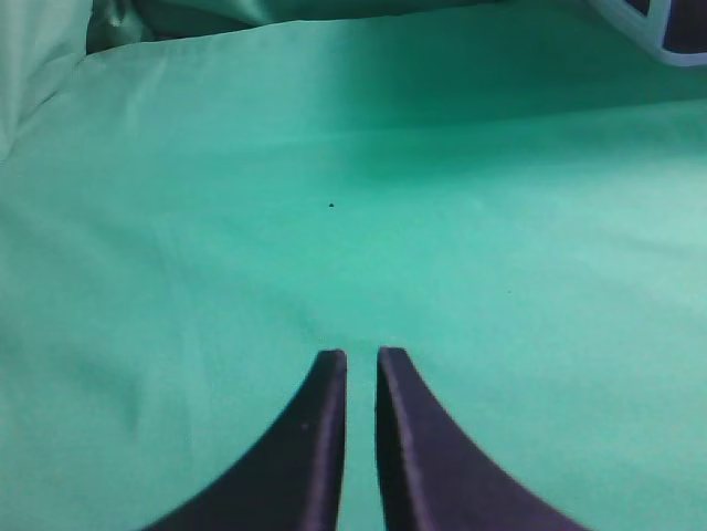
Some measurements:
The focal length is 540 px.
Prompt: I want to know how far point x=302, y=251 is from the camera.
[1] 6.6 inches [2] 13.8 inches
Response: 2

Prompt: Compare point x=562, y=470 with point x=496, y=354: which one is closer to the camera?
[1] point x=496, y=354 [2] point x=562, y=470
Response: 2

Prompt: Is point x=681, y=47 more distant from the camera than 8 inches?
[1] Yes [2] No
Response: 1

